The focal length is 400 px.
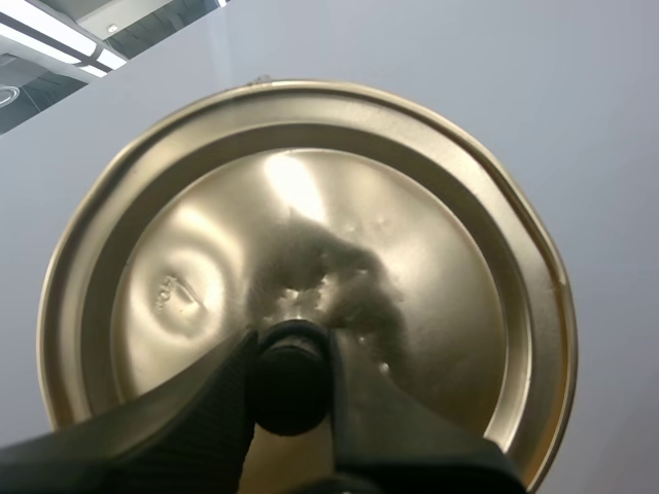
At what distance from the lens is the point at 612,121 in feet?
1.239

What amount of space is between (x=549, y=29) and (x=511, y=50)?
0.042 metres

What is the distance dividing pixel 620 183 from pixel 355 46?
0.930 ft

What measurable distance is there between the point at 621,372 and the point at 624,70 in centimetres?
28.5

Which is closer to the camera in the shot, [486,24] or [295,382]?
[295,382]

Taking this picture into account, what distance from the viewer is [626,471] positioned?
0.366 meters

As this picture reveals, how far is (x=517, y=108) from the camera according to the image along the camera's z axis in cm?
38.3

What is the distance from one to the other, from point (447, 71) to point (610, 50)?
0.511 feet

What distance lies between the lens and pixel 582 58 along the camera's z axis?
384 millimetres

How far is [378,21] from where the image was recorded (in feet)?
1.285

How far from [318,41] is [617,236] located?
1.116 ft

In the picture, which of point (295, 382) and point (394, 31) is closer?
point (295, 382)

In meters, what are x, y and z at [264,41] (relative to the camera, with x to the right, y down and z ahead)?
(-0.070, -0.198, 0.395)

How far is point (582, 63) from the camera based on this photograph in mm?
383

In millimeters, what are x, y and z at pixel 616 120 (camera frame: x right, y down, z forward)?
(267, -114, 378)

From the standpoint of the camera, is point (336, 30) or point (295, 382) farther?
point (336, 30)

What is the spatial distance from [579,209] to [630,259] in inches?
2.68

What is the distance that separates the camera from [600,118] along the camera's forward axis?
379 millimetres

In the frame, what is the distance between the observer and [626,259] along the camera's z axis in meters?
0.374

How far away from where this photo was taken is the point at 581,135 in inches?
14.93

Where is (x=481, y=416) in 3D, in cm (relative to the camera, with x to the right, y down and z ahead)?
(5.6, 6.7, 15.2)
